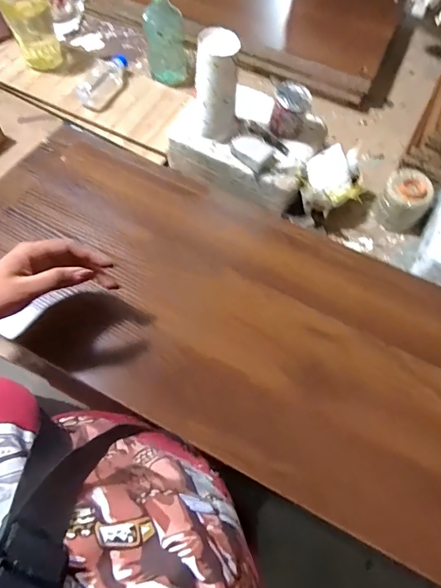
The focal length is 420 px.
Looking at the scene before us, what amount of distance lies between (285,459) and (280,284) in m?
0.222

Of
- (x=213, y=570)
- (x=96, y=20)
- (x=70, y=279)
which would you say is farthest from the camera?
(x=96, y=20)

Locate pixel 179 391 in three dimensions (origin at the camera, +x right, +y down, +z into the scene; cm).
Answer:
(-4.6, 11.0, 47.3)

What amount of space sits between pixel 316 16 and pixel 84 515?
1167 mm

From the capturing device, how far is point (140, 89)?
0.940 metres

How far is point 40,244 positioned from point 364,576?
1403 mm

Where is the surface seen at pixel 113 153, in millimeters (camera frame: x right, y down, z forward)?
(-176, -233, 683)

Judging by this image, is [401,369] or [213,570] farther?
[401,369]

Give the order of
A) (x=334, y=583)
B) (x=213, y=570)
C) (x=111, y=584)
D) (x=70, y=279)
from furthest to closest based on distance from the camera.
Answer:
(x=334, y=583), (x=70, y=279), (x=213, y=570), (x=111, y=584)

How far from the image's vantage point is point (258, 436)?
1.496 feet

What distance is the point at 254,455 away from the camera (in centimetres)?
44.9

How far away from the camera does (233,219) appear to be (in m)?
0.625

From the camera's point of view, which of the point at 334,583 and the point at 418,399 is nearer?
the point at 418,399

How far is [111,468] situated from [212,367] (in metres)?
0.213

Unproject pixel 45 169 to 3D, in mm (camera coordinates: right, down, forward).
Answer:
(-276, -197, 652)

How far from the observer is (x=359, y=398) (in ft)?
1.611

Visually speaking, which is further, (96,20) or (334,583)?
(334,583)

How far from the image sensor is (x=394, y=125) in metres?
0.998

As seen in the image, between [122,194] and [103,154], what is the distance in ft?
0.331

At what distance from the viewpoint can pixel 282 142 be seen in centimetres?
78.7

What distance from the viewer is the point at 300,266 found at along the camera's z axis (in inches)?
22.97

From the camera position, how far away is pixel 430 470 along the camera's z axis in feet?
1.525

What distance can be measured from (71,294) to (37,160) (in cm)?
27.6
